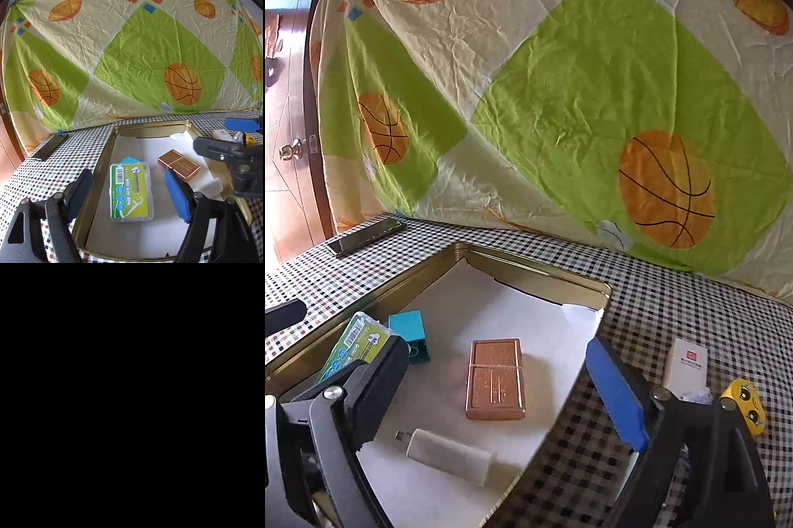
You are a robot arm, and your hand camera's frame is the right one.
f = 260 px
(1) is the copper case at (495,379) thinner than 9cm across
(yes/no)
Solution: yes
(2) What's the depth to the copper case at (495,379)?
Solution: 18.4cm
